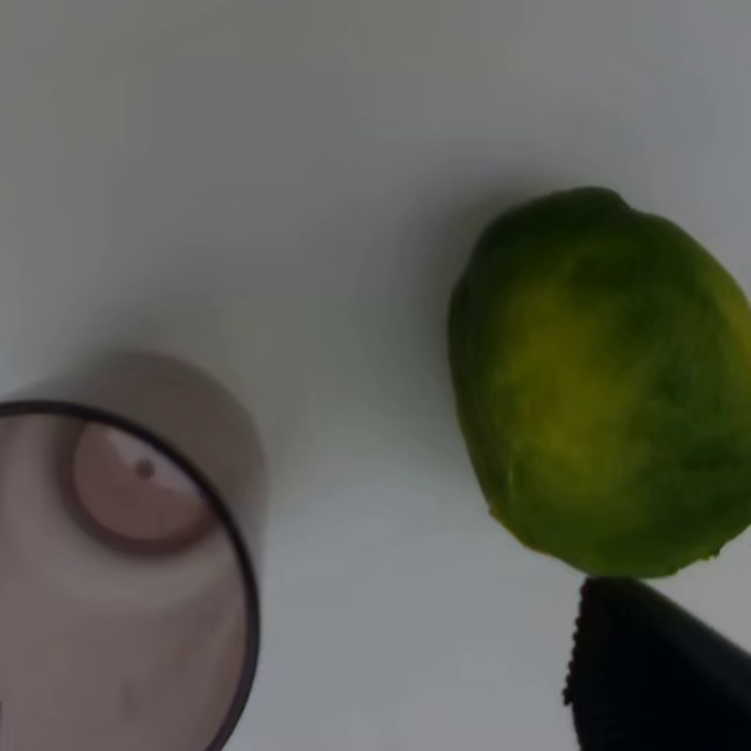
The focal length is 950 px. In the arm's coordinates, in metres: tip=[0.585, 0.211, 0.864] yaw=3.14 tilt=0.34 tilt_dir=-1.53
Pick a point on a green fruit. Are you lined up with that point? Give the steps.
Green fruit: at (603, 384)
Going straight down, the gripper lands at: (276, 476)
Offset right in the picture ≈ 0.058 m
Offset up in the picture ≈ 0.026 m
Picture right, in the arm's axes = (cos(yaw), sin(yaw)) = (cos(3.14), sin(3.14)) = (-1.000, 0.002)
Picture up, in the arm's axes = (-sin(yaw), cos(yaw)) = (-0.002, -1.000)
Move = offset right × picture right + offset up × picture up = 0.058 × (-1.000, 0.002) + 0.026 × (-0.002, -1.000) = (-0.058, -0.026) m
Target = tip + move = (0.585, 0.211) + (-0.058, -0.026) = (0.527, 0.185) m
Length of the move = √((-0.058)² + (-0.026)²) = 0.064 m
Lined up (within 0.02 m)? 0.064 ≥ 0.02, so no
